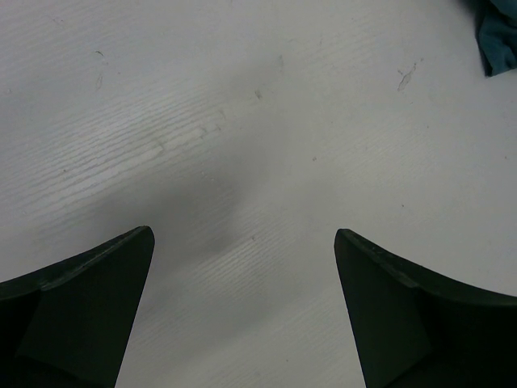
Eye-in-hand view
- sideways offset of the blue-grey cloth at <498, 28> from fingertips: 22 cm right.
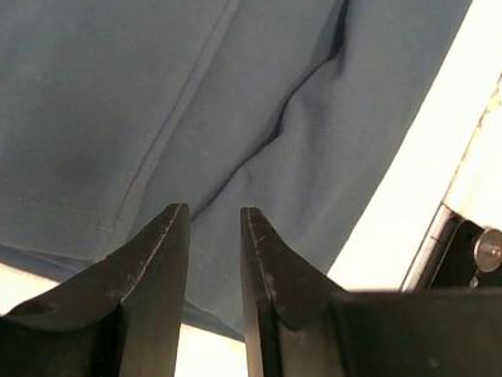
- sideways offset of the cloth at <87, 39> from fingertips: 6 cm left.
